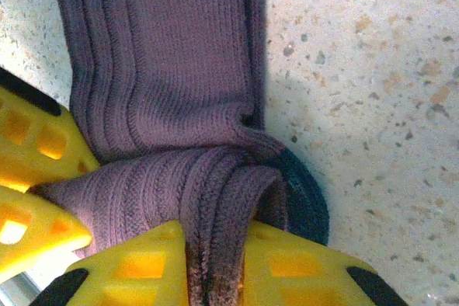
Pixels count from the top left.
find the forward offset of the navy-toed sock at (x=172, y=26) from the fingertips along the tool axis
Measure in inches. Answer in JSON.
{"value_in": 1.5}

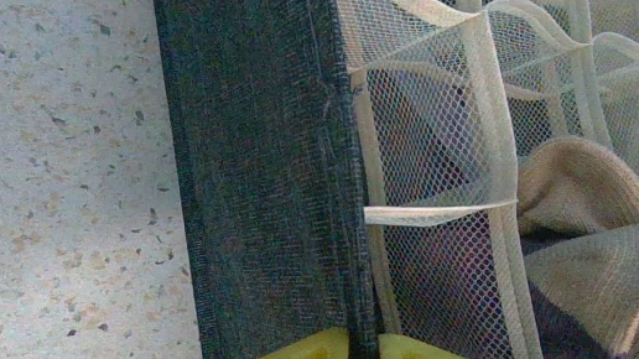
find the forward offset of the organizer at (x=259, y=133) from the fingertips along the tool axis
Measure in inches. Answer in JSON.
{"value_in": 1.8}

